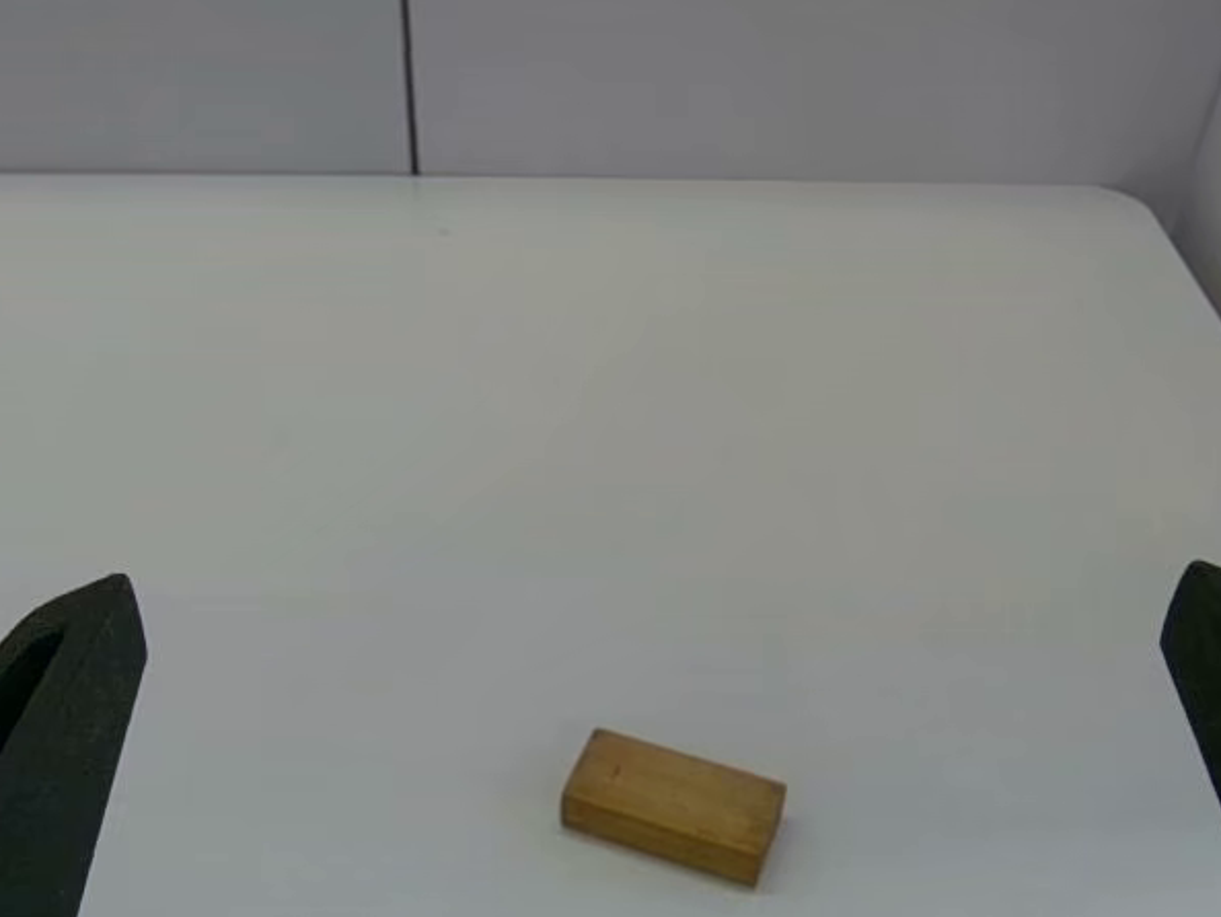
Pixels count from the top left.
**How much jaw opening does the rectangular block require?
[a] 1.4 centimetres [b] 3.0 centimetres**
[b] 3.0 centimetres

**How long does the rectangular block measure from end to end?
[a] 5.7 centimetres [b] 9.8 centimetres [c] 3.3 centimetres [d] 16.9 centimetres**
[a] 5.7 centimetres

